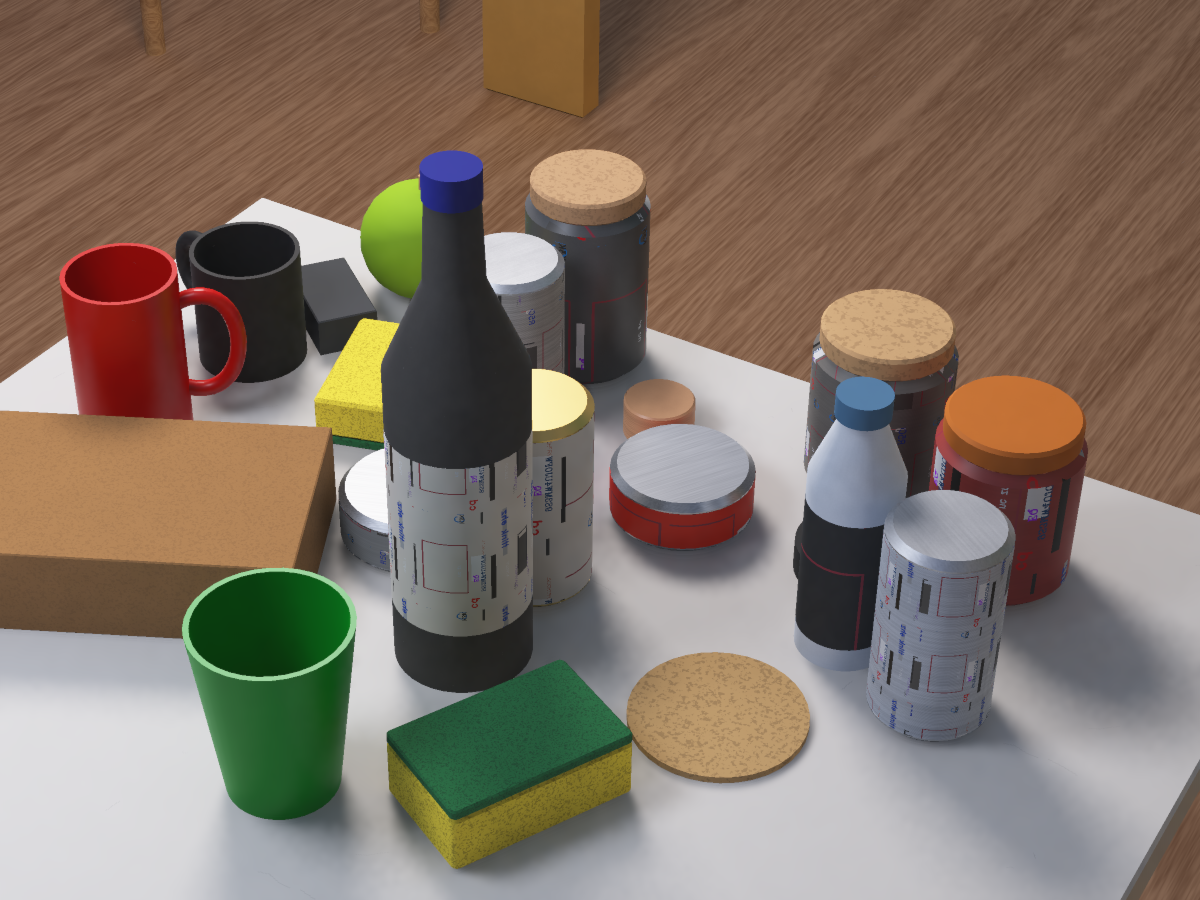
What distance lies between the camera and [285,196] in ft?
9.722

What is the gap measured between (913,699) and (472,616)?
233 mm

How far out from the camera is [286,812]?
1196mm

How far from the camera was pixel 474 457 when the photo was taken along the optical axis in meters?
1.185

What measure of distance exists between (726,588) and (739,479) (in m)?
0.067

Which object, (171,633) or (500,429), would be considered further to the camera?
(171,633)

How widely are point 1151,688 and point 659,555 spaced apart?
11.23 inches

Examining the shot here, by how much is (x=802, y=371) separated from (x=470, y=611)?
4.815 ft

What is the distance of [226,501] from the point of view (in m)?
1.320

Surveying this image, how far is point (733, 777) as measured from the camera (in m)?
1.223

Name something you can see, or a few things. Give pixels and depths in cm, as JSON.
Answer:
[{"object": "can", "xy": [681, 487], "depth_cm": 136.8}, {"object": "jar", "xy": [1018, 469], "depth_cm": 128.1}]

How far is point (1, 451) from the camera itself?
1355mm

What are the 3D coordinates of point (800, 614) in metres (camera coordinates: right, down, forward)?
(0.109, 0.089, 1.294)

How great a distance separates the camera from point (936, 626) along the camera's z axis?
47.26 inches

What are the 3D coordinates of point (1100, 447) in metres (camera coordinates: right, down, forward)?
(0.538, -0.003, 2.564)

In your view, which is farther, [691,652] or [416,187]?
[416,187]

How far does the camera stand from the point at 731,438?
4.615 feet

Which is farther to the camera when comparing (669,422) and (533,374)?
(669,422)
